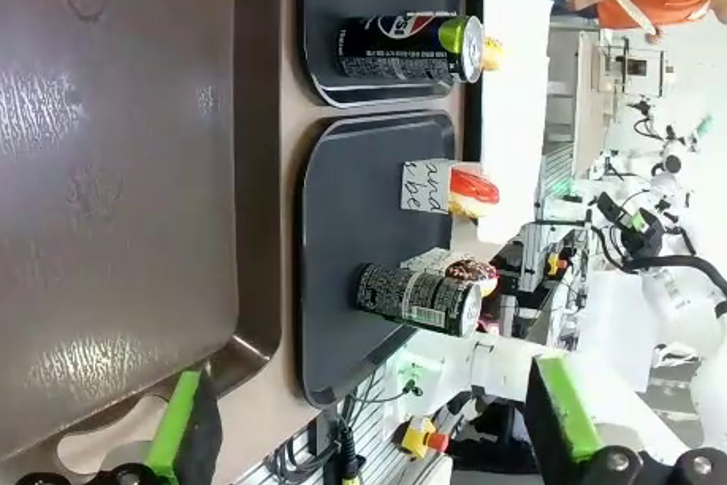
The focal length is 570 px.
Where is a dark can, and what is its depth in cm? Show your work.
Position in the image: (415, 45)
Edges: (410, 80), (411, 13)
Size in pixels = sqrt((411 - 410)^2 + (80 - 13)^2) = 67 px
Real size ≈ 5.4 cm
Depth = focal length * real size / size in pixels = 570 * 5.4 / 67 = 45.9 cm
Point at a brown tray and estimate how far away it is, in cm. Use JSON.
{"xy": [53, 170], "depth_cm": 25.6}
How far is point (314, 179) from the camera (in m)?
0.456
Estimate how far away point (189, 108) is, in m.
0.331
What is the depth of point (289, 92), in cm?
41.7
